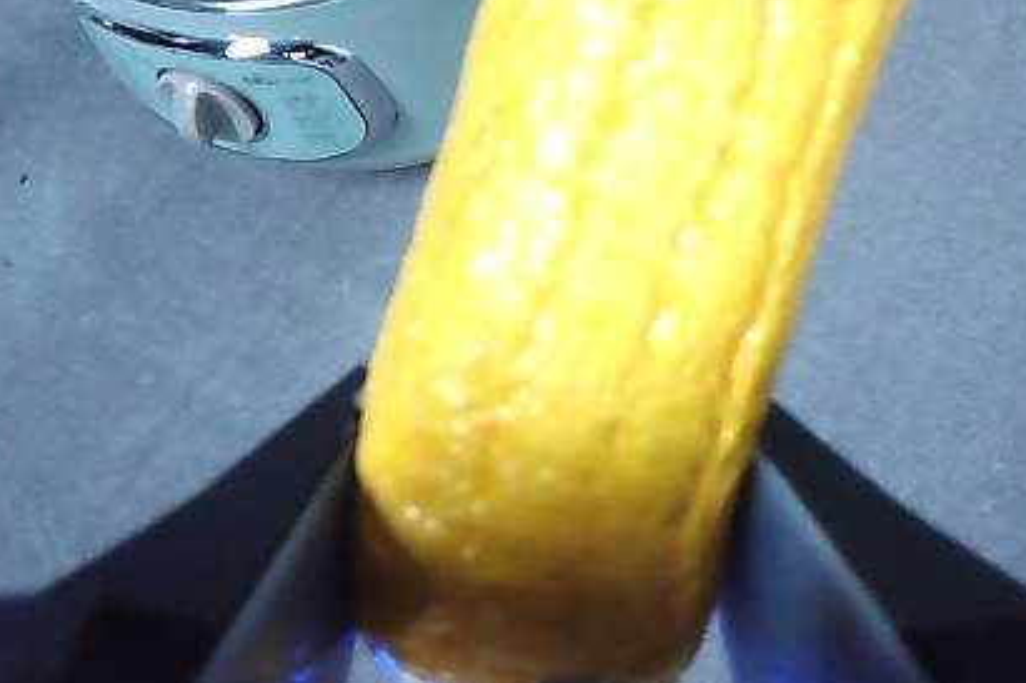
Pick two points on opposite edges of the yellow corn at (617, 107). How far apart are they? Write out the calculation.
True span ≈ 3.5 cm
Edges: (466, 62), (839, 174)
Span in the image = √((839 - 466)² + (174 - 62)²) = 389 px
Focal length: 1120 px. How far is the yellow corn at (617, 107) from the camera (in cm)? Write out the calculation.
Depth = focal length · true span / span in the image = 1120 · 3.5 / 389 = 10.1 cm
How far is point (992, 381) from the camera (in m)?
0.407
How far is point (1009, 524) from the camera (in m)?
0.386
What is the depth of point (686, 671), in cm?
7.3
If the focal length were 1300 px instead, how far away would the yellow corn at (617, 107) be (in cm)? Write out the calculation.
Depth = focal length · true span / span in the image = 1300 · 3.5 / 389 = 11.7 cm
